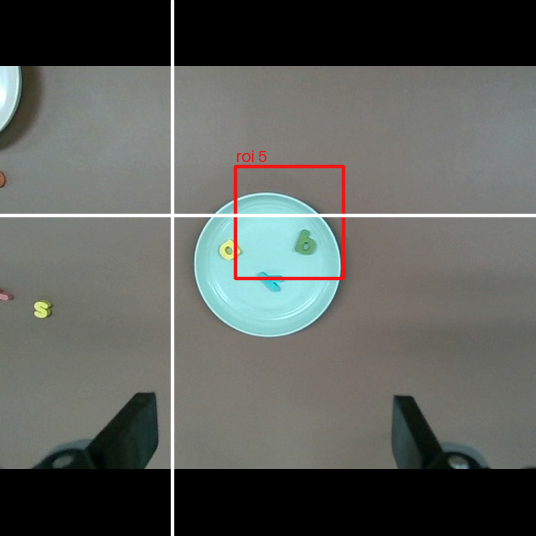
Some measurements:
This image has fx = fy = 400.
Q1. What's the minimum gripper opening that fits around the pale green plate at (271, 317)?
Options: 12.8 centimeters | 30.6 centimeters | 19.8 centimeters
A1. 19.8 centimeters

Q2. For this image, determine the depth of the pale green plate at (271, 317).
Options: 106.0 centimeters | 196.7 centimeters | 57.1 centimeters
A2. 57.1 centimeters

